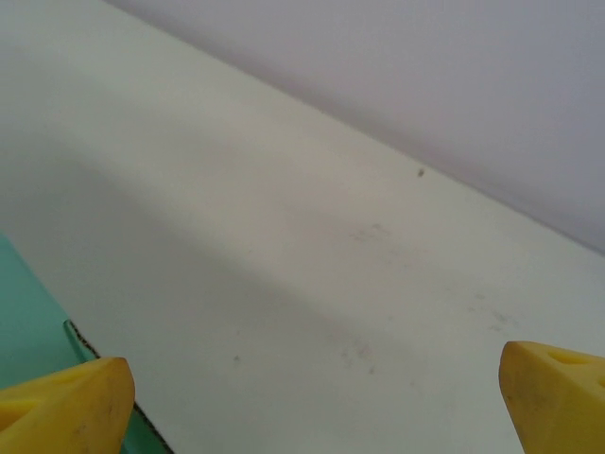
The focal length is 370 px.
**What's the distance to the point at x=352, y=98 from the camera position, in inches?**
about 17.7 inches

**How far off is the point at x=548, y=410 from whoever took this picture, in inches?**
about 3.0 inches

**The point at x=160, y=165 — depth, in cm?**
about 34.6 centimetres

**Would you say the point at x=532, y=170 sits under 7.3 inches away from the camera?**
no

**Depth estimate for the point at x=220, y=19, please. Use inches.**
about 17.4 inches

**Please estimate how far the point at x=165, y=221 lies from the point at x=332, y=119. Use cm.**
about 24.9 centimetres

